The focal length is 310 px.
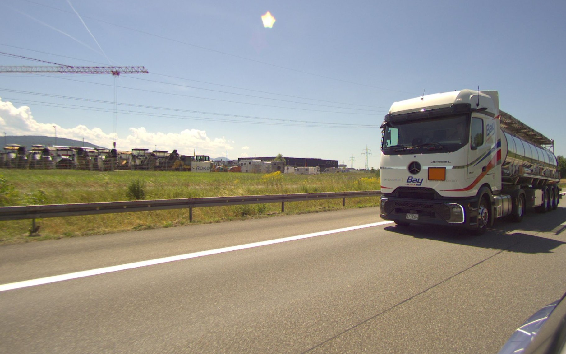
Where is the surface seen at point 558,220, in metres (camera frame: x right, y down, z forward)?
(9.52, 1.43, 10.78)

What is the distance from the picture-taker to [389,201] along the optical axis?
365 inches

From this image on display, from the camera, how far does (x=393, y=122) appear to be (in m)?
9.11

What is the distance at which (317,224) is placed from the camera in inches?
366

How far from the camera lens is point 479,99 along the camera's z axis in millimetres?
7888

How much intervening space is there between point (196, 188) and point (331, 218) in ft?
23.1

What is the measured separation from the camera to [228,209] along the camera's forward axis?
513 inches

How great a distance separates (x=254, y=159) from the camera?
62.4 metres

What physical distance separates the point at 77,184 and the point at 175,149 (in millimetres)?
37884

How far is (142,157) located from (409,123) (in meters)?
49.6

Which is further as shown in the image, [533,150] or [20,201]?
[533,150]

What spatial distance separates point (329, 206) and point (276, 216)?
4205 millimetres

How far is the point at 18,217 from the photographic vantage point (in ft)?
23.4

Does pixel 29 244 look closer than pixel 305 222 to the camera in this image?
Yes

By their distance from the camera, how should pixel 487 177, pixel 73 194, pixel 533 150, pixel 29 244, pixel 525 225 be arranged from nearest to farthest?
pixel 29 244
pixel 487 177
pixel 525 225
pixel 73 194
pixel 533 150

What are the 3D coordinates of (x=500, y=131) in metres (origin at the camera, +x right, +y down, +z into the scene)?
(7.02, -1.43, 10.05)

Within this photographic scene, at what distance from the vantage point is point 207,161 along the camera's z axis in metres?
52.1

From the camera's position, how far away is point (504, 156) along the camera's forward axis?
9.25 m

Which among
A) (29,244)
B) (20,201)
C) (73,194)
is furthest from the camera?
(73,194)

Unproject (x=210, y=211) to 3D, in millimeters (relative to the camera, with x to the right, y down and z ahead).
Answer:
(-3105, 1394, 13111)

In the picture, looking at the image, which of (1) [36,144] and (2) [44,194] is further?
(1) [36,144]

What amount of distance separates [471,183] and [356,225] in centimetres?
334

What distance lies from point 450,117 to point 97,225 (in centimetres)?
1156
